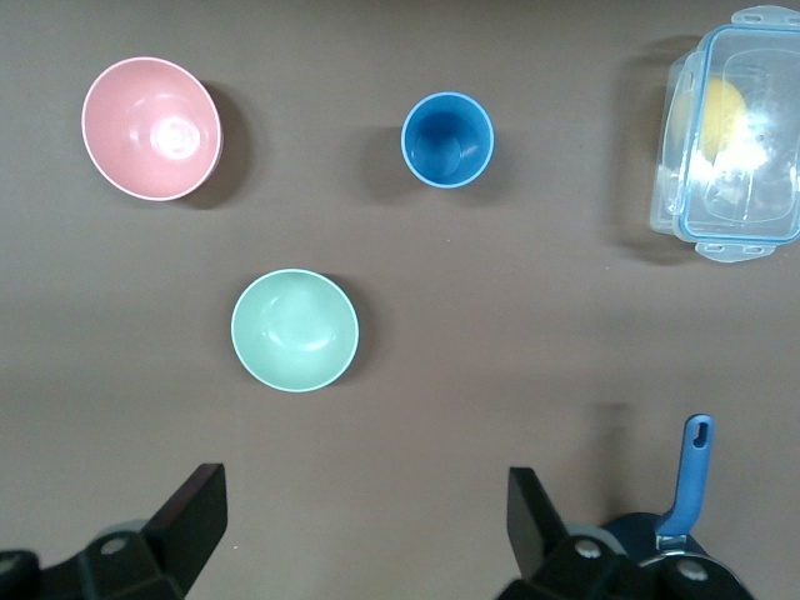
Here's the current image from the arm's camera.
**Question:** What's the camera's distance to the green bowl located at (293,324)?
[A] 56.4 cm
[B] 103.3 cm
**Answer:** [A] 56.4 cm

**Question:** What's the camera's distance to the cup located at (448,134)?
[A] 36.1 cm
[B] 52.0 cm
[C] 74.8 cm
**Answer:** [B] 52.0 cm

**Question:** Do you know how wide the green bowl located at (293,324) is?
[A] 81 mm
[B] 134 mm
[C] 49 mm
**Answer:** [B] 134 mm

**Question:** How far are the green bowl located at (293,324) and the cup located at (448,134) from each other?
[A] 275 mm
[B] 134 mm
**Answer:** [A] 275 mm

